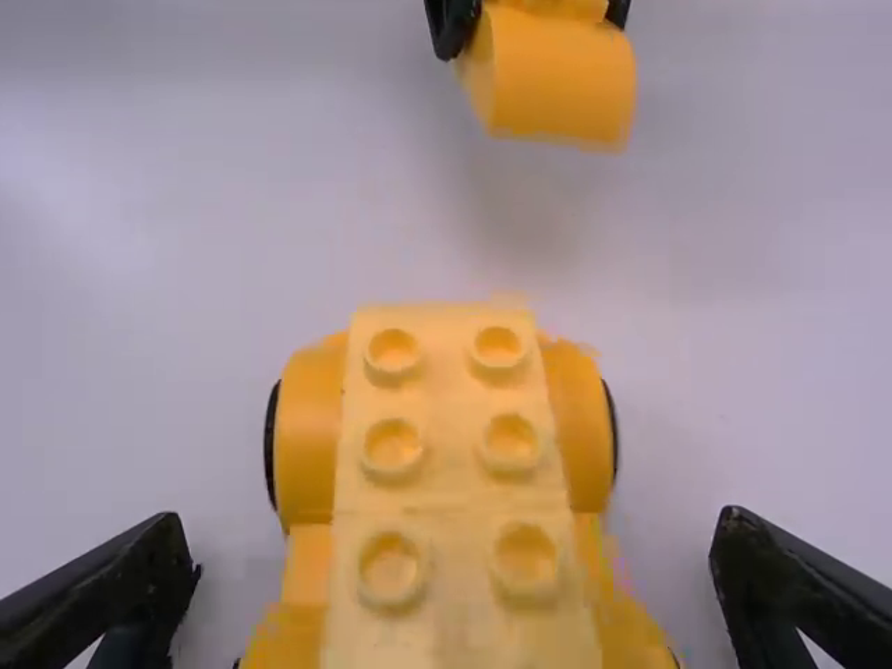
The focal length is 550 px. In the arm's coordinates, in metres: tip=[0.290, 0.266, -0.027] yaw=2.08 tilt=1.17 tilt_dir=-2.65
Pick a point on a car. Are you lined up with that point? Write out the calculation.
Car: at (446, 475)
Going straight down, the gripper lands at: (451, 541)
Error right in the picture ~ -0.002 m
Error up in the picture ~ -0.001 m
Picture right, in the arm's axes = (cos(yaw), sin(yaw)) = (cos(2.08), sin(2.08)) = (-0.487, 0.873)
Picture up, in the arm's axes = (-sin(yaw), cos(yaw)) = (-0.873, -0.487)
Move = error right * picture right + error up * picture up = -0.002 * (-0.487, 0.873) + (-0.001) * (-0.873, -0.487) = (0.002, -0.001) m
Goal = tip + move = (0.290, 0.266) + (0.002, -0.001) = (0.292, 0.265) m
Distance to move = sqrt(0.002**2 + (-0.001)**2) = 0.002 m
Lined up (within 0.02 m)? 0.002 < 0.02, so yes
